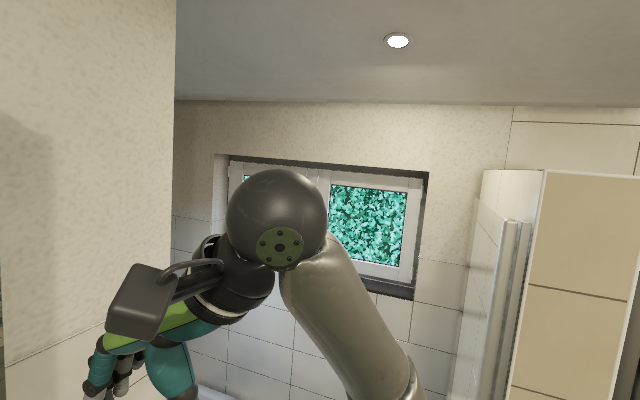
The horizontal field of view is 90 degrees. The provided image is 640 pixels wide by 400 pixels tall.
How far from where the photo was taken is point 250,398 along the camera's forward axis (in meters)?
1.80

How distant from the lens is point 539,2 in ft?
2.42

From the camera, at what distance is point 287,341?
1684mm

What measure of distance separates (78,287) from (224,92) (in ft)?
3.83

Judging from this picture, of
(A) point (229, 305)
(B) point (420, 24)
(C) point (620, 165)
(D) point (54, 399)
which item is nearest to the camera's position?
(A) point (229, 305)

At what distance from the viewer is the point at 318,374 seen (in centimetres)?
163.8

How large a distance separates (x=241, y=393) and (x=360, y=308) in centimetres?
191.7

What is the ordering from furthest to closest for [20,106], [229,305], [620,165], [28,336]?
[620,165] → [28,336] → [20,106] → [229,305]

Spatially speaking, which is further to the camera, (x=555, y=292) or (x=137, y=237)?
(x=137, y=237)

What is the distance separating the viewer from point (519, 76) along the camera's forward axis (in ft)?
3.41

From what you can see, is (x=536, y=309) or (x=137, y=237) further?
(x=137, y=237)

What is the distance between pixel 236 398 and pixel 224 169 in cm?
130.9

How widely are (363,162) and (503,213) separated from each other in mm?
718

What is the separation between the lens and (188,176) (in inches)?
71.34

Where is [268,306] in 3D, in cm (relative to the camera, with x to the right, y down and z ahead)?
(-27.3, 56.5, 170.6)

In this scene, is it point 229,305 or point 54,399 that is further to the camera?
point 54,399

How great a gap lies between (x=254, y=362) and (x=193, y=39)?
1595 mm

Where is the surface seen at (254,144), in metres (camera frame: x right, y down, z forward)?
(-0.336, -0.285, 1.648)

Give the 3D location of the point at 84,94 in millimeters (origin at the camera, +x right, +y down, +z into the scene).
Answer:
(-449, -201, 613)

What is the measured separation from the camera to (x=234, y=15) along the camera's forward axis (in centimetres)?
96.4

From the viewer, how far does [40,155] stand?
0.56m

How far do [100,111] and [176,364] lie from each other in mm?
605

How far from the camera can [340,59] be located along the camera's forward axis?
111.1cm
